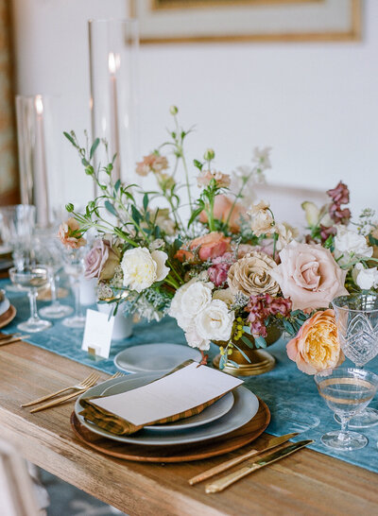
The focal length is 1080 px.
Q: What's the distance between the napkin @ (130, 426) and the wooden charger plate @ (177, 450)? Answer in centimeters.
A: 8 centimeters.
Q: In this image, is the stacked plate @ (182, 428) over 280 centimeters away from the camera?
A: No.
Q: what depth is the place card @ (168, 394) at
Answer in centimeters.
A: 172 centimeters.
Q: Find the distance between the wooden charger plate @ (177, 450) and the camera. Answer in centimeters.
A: 159 centimeters.
